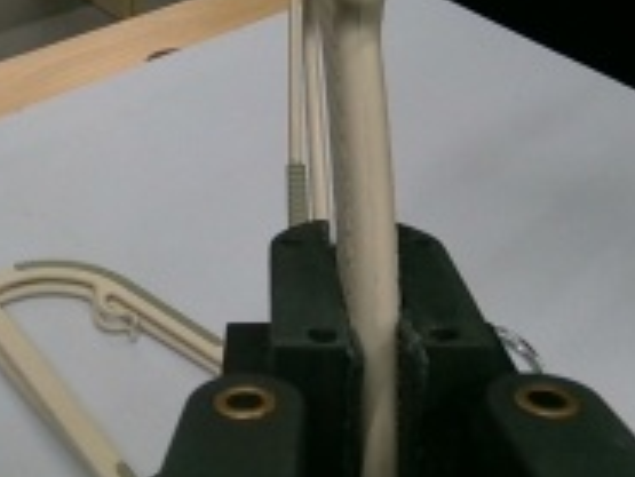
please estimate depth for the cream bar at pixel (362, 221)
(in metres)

0.083 m.

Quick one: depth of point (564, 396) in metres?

0.073 m.

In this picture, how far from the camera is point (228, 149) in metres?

0.490 m.

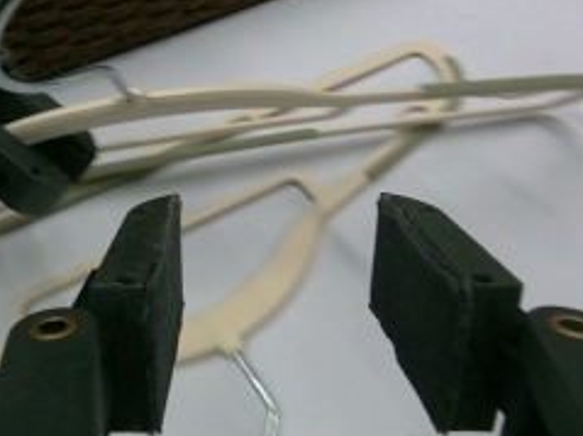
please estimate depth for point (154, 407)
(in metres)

0.075 m.

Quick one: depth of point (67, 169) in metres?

0.187 m.

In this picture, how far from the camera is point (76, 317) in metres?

0.069 m.

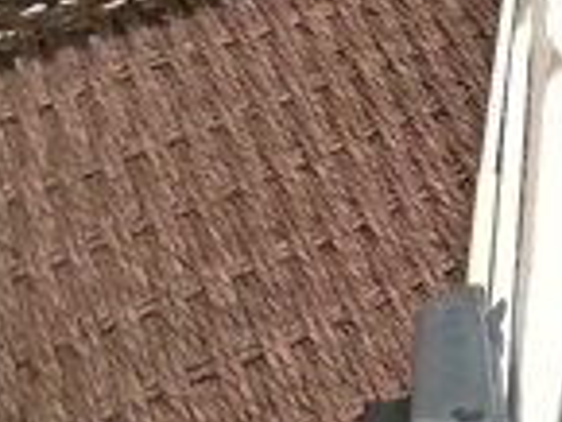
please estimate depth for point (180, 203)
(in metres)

0.257 m.

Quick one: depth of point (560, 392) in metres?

0.082 m.

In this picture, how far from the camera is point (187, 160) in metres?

0.265 m.

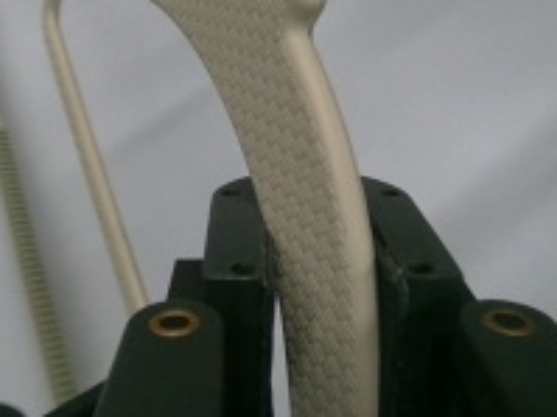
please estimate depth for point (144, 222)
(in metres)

0.191 m.

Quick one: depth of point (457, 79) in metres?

0.224 m.

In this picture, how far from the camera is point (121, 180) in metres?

0.197 m.

